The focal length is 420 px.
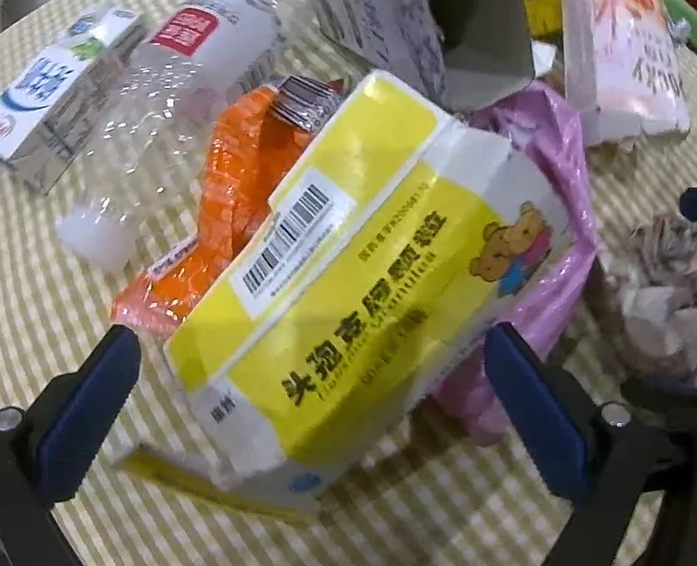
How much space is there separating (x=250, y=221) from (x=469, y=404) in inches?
3.94

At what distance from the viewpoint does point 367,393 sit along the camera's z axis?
109 mm

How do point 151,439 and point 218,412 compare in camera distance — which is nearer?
point 218,412

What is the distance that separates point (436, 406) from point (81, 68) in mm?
238

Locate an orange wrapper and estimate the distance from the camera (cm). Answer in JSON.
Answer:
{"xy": [235, 190], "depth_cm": 13.6}

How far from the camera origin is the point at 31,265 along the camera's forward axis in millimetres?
176

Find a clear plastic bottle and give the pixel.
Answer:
(178, 79)

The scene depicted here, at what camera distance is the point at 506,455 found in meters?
0.160

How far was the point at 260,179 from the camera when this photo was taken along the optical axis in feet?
0.443

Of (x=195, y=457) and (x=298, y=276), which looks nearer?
(x=298, y=276)

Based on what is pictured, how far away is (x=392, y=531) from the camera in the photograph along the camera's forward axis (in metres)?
0.151

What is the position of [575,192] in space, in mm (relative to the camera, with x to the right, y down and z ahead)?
(91, -32, 150)

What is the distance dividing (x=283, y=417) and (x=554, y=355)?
4.81 inches

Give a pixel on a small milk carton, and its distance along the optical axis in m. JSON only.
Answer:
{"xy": [54, 92], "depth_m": 0.166}

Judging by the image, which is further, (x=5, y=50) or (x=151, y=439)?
(x=5, y=50)

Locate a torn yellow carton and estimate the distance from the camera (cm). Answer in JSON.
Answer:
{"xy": [351, 270], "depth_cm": 11.3}

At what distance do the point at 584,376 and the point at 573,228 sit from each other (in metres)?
0.069

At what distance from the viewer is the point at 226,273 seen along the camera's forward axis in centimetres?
13.3

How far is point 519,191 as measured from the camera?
0.104 metres

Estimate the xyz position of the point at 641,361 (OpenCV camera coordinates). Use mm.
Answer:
(104, 33, 123)

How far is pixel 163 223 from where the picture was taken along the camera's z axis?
0.185 m
